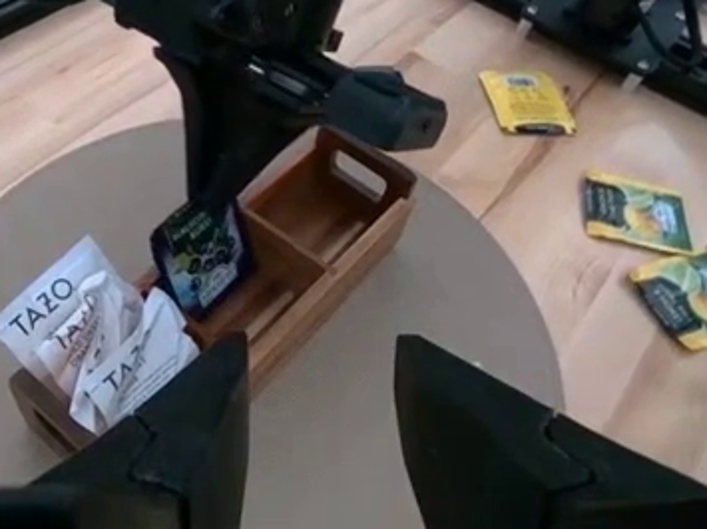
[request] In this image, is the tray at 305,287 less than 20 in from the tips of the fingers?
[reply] yep
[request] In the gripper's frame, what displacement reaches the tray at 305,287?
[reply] right 0.5 in; down 3.6 in; forward 9.9 in
